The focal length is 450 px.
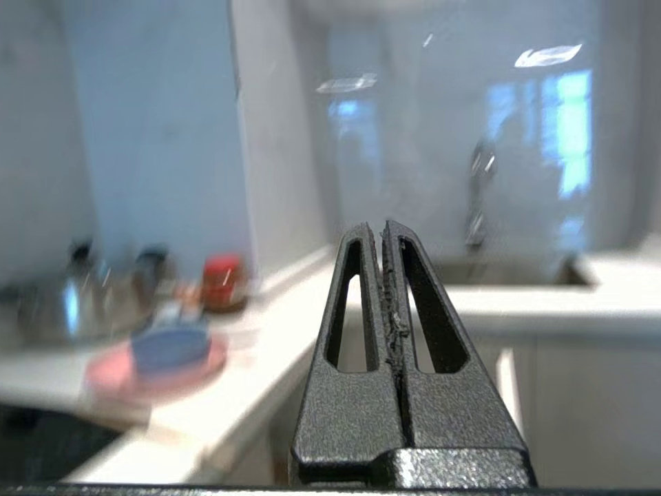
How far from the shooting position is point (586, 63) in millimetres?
1252

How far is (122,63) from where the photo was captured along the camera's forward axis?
97.6 cm

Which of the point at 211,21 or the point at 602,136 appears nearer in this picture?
the point at 211,21

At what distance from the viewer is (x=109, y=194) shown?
1.073 m

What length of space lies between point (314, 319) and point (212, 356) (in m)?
0.235

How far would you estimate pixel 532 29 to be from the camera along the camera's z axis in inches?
50.33

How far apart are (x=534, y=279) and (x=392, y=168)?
1.855 ft

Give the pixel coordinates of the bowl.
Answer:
(171,344)

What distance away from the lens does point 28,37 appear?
92.3 centimetres

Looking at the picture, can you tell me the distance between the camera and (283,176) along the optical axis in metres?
1.091

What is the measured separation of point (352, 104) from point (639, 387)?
112.3 centimetres

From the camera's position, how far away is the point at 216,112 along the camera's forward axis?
0.932 m

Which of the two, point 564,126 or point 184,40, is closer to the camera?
point 184,40

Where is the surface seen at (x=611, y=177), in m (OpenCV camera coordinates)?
(0.820, -0.206, 1.295)

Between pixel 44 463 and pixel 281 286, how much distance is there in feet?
1.959

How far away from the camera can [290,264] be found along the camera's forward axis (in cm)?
110.8

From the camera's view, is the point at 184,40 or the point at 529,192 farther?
the point at 529,192

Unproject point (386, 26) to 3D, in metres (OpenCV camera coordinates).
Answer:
(0.174, -0.695, 1.406)
